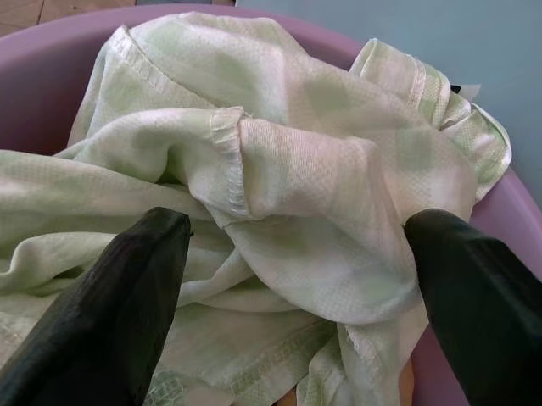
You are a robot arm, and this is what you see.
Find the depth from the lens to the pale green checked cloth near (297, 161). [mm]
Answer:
Close to 77 mm.
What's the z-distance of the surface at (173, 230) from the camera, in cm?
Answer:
I'd say 8.8 cm.
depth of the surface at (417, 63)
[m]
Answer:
That's 0.155 m.
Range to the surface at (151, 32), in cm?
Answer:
About 10.7 cm.
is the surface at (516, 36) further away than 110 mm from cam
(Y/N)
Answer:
Y
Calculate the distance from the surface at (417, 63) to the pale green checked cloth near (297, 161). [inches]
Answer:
Just about 4.4 in.
